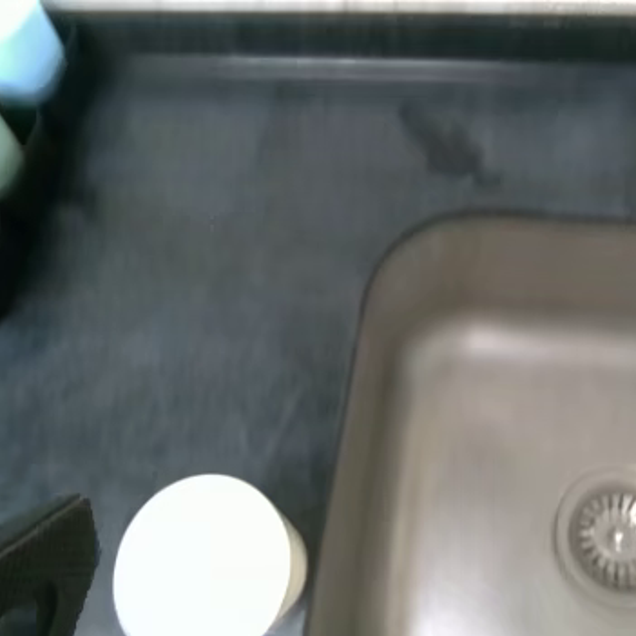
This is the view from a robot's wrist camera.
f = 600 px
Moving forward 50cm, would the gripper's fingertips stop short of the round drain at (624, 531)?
No
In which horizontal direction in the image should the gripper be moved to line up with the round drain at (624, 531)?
Right
